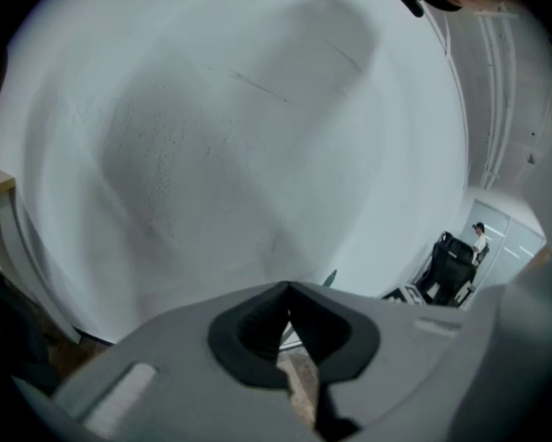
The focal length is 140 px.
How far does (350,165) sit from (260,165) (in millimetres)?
212

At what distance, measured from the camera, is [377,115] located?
0.250m

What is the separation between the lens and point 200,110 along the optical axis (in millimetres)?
163

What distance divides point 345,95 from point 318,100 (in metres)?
0.075

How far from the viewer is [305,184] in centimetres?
27.4

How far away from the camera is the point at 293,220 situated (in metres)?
0.301

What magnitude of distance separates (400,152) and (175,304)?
0.787m

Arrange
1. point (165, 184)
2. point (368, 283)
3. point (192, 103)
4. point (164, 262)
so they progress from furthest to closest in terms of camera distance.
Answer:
point (368, 283) → point (164, 262) → point (165, 184) → point (192, 103)

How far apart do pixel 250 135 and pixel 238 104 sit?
0.175ft

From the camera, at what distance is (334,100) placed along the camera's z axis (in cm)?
21.2

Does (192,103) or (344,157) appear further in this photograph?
(344,157)

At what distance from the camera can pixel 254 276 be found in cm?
33.2

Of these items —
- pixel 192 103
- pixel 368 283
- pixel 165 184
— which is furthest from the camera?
pixel 368 283

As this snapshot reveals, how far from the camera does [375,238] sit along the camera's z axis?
462mm

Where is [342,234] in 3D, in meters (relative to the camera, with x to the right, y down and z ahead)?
(0.188, 0.040, 0.378)

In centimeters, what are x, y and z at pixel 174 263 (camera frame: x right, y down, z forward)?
(-20.7, 8.8, 24.9)

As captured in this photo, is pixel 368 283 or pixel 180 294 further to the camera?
pixel 368 283

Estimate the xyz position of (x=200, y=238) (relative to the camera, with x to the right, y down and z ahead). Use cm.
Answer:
(-14.2, 3.3, 24.8)

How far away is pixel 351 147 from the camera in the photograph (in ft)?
0.885

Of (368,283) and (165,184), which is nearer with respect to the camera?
(165,184)

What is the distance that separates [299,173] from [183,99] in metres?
0.234

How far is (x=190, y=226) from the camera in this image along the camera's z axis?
233mm

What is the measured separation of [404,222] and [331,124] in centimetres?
60.5
